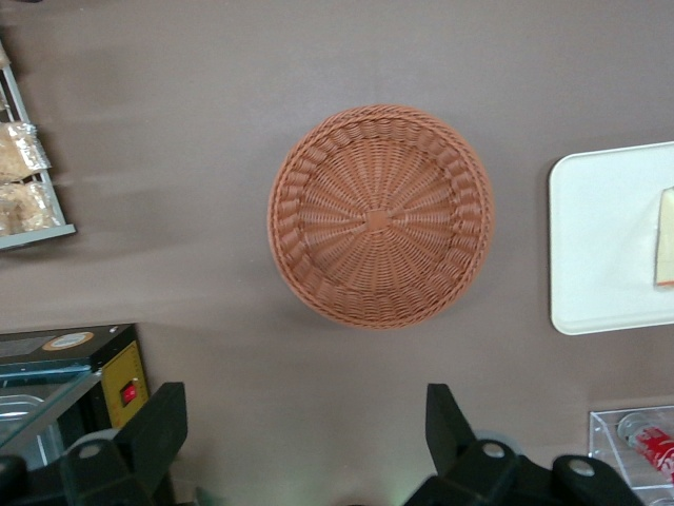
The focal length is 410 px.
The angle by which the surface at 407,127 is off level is 63°.
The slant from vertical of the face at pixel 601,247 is 90°.
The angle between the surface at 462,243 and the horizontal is 54°.
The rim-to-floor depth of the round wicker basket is 1.9 inches.
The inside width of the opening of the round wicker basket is 10.8 inches.
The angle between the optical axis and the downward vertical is 12°.
